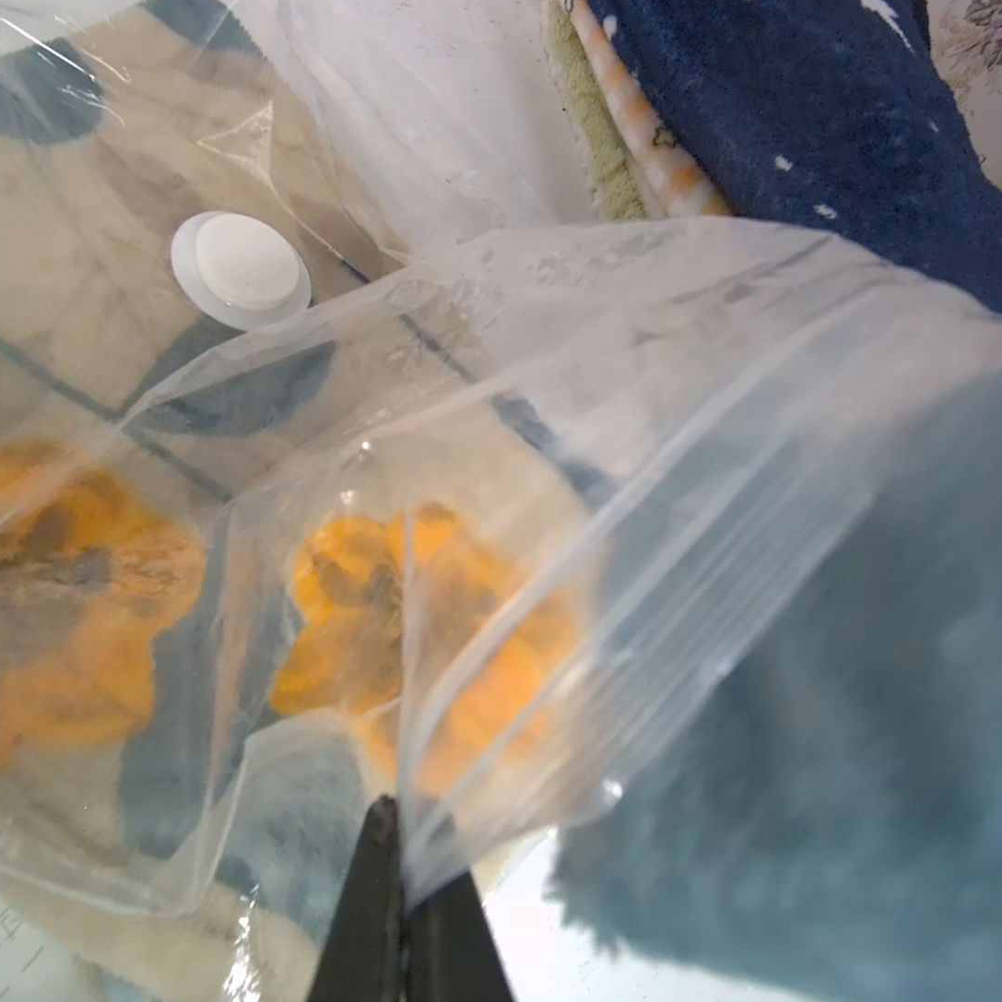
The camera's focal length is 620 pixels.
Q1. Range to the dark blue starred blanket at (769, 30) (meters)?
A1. 0.328 meters

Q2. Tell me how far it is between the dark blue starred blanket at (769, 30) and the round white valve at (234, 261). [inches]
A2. 12.1 inches

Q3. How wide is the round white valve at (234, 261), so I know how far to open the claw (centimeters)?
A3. 4.8 centimeters

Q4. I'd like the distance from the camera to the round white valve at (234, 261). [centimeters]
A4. 24.8 centimeters

